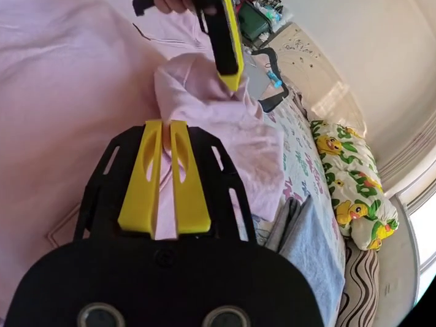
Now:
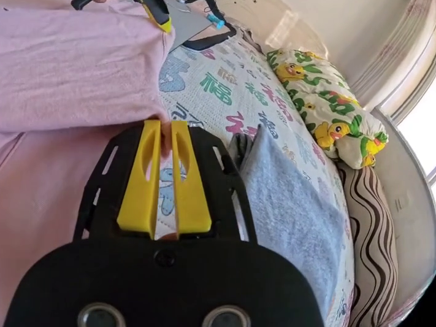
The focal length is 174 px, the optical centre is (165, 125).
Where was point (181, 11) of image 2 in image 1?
[249, 65]
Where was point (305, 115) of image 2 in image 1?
[332, 190]
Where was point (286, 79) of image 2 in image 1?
[323, 151]
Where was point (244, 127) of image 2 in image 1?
[292, 192]
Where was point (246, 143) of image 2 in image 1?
[296, 206]
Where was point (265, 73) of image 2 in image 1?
[308, 142]
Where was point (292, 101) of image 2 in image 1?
[325, 174]
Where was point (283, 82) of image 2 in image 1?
[321, 154]
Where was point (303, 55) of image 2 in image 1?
[344, 131]
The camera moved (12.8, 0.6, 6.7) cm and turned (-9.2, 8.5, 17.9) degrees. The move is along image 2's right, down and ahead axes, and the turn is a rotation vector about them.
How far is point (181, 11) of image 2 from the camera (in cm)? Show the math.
Match in image 1: (249, 65)
Lens distortion: too large to triangulate
Estimated depth ≈ 85.6 cm
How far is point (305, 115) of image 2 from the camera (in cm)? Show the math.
Match in image 1: (332, 190)
Lens distortion: too large to triangulate
Estimated depth ≈ 75.2 cm
